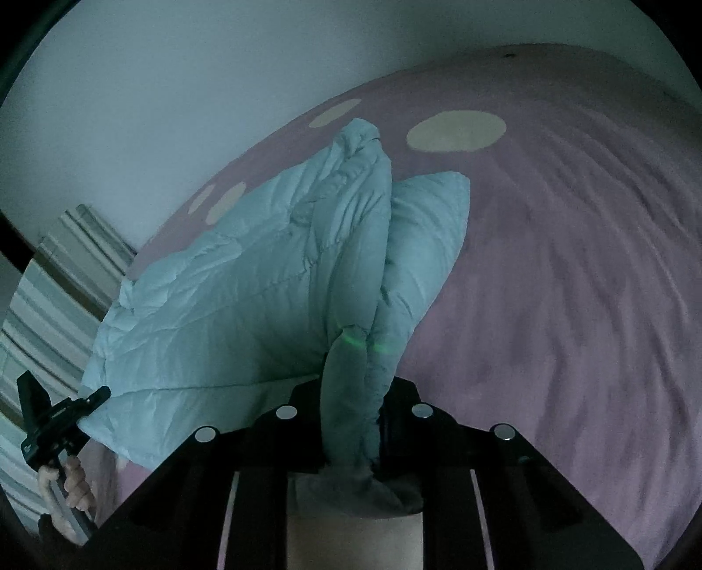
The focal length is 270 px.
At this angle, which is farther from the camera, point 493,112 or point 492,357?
point 493,112

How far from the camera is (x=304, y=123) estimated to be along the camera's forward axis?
0.43 metres

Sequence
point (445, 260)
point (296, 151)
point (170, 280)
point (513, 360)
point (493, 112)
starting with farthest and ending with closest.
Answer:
point (296, 151) > point (170, 280) > point (493, 112) > point (445, 260) > point (513, 360)

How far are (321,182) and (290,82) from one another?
0.45 metres

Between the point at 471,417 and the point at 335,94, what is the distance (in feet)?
1.97

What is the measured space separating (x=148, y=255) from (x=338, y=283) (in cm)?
74.1

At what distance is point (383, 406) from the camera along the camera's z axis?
9.0 centimetres

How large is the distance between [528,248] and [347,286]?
100 mm

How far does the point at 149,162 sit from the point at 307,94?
1.614 ft

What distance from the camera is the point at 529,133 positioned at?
0.17m

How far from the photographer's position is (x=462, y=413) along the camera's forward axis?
100 mm

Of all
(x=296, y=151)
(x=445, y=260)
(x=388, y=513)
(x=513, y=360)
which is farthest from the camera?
(x=296, y=151)

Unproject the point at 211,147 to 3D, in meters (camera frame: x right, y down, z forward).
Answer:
(-0.359, -0.367, 0.532)

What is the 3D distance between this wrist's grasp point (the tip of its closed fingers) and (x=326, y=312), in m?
0.03

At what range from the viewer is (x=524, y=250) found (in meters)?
0.12

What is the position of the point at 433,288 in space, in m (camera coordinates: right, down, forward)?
(0.038, -0.003, 0.126)

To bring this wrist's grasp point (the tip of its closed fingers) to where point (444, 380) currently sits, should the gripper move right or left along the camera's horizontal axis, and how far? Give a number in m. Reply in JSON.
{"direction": "right", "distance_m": 0.039}

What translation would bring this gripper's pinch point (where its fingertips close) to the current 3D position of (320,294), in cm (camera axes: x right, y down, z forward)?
(-1.9, -3.6, 1.2)

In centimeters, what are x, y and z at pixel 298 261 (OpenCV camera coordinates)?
(-3.4, -2.0, 16.2)

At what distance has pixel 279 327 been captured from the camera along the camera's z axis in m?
0.15

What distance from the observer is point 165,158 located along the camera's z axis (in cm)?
53.3

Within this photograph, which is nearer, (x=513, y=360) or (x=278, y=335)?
(x=513, y=360)

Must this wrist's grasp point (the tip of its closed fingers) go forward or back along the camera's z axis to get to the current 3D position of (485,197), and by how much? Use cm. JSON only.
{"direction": "forward", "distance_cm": 2.6}

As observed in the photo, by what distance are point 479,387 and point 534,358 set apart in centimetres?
2.8

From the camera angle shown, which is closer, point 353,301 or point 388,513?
point 388,513

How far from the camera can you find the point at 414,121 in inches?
9.94

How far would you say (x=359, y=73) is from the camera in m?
0.41
